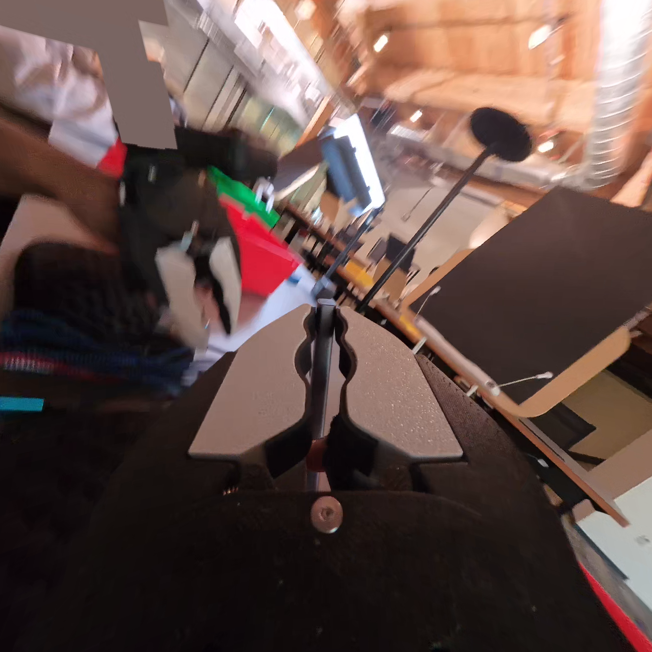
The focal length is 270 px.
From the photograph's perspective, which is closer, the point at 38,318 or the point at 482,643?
the point at 482,643

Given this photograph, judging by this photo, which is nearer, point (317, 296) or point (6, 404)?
point (6, 404)

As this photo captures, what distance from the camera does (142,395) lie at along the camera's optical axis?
0.713 feet

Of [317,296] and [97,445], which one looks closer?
[97,445]

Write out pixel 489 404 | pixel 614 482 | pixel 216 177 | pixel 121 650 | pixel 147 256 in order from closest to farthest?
1. pixel 121 650
2. pixel 147 256
3. pixel 216 177
4. pixel 489 404
5. pixel 614 482

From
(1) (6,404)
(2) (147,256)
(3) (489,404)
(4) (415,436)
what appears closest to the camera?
(4) (415,436)

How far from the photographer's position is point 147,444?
6.6 cm

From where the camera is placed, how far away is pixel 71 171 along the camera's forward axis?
194 mm

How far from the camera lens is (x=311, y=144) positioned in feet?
4.240

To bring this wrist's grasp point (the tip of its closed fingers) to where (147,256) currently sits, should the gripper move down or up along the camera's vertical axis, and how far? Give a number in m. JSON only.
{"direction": "up", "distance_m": 0.041}

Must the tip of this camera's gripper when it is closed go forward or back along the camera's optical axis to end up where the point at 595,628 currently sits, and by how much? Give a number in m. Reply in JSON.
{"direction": "back", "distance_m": 0.104}

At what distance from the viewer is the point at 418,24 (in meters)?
3.248

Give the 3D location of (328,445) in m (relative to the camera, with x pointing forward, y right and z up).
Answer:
(0.120, 0.001, -0.052)

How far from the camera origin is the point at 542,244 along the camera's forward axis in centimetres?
56.5

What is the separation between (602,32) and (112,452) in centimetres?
276.6

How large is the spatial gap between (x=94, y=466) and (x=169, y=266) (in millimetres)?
132

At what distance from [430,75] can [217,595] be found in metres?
5.241

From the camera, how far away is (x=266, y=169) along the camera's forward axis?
17.0cm

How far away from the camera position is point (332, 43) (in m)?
4.284

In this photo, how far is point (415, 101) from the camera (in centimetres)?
388.9

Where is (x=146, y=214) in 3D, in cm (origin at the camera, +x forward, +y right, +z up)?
(18.6, -12.2, 7.6)

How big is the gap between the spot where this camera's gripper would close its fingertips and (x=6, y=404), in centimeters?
17.6

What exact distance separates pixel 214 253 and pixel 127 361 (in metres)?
0.110

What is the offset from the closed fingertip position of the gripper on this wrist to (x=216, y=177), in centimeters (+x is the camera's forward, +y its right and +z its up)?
(64.9, -31.7, 42.4)

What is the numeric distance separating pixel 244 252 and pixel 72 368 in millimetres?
309

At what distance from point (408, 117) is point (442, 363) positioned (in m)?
4.868

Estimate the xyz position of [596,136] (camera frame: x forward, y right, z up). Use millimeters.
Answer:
(2052, 2026, 1425)
